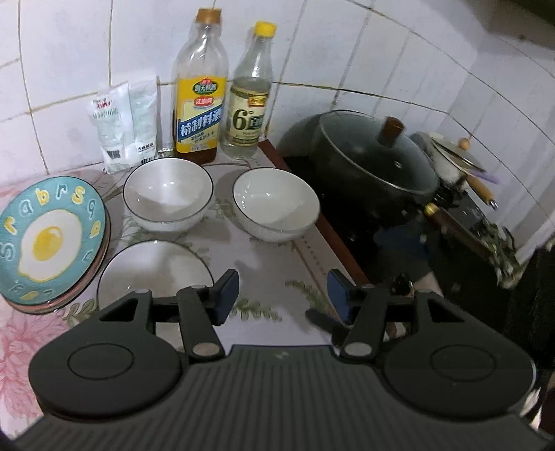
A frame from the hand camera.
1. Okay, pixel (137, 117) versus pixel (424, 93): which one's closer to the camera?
pixel (137, 117)
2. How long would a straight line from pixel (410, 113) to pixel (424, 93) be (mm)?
86 mm
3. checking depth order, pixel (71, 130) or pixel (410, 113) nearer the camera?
pixel (71, 130)
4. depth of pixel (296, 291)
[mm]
323 mm
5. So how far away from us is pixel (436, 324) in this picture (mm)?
63 mm
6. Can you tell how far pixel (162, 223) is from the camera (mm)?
271 mm
